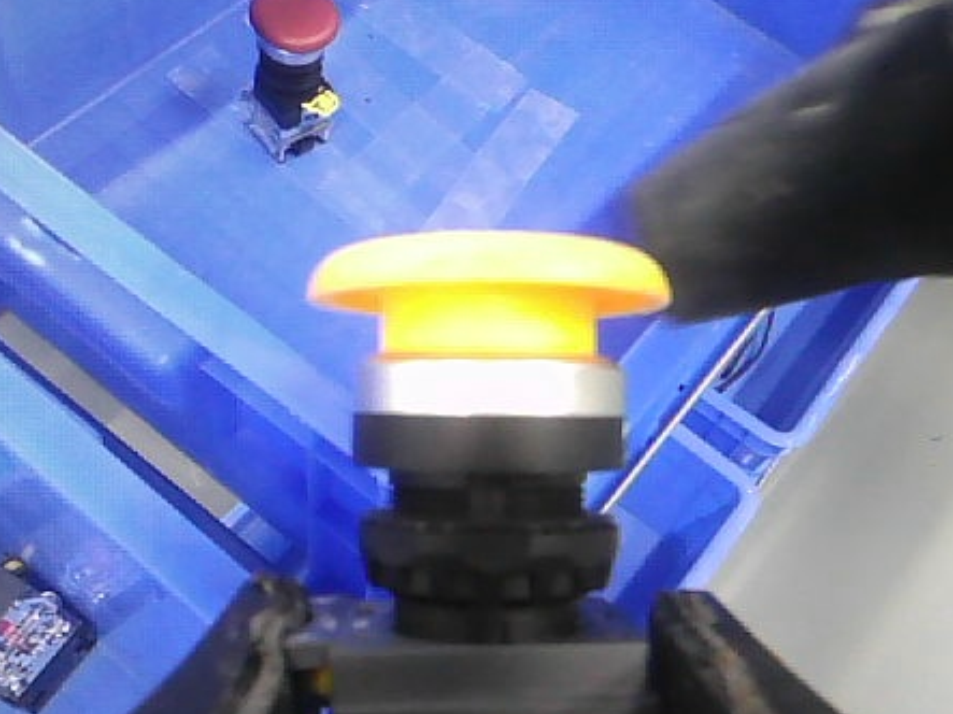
Input: If a scanner read the photo column by column starting from the right, which would it reach first: the red button located at (295, 16) or the orange-yellow button located at (454, 293)?
Output: the orange-yellow button
Input: From the camera's view, which of right or left makes the statement 'the orange-yellow button located at (454, 293) lies to the ___ of the red button located at (295, 16)' untrue?
Output: left
Input: With +z pointing forward from the camera, does the orange-yellow button located at (454, 293) have the greater z coordinate compared with the red button located at (295, 16)?
Output: no
